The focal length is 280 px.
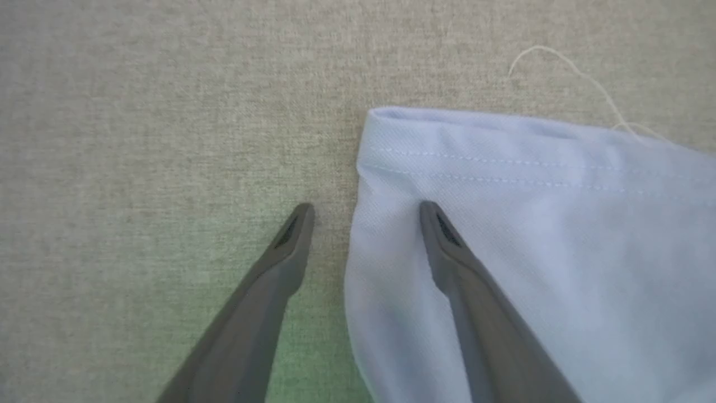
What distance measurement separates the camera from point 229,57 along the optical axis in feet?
0.327

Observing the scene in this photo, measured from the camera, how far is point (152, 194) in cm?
9.2

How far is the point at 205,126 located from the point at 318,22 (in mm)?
58

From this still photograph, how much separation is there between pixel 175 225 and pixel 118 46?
0.227 feet

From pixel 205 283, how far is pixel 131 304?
0.084ft

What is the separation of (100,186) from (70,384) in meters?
0.069

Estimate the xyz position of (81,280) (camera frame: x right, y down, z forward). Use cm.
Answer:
(-9.2, 3.0, 8.7)

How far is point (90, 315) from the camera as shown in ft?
0.284

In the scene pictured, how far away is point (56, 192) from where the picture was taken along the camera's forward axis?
8.8 cm

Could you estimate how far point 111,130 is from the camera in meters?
0.092

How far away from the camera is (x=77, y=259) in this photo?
0.087 m

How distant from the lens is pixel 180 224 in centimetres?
9.2

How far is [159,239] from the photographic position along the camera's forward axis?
0.091m

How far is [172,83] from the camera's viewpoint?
9.6cm

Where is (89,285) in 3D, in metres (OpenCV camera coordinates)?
(-0.090, 0.032, 0.087)

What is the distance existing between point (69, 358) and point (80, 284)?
0.087 ft

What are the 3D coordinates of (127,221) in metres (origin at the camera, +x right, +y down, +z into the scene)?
(-0.078, 0.011, 0.091)

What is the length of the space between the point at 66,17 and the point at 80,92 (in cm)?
3.0
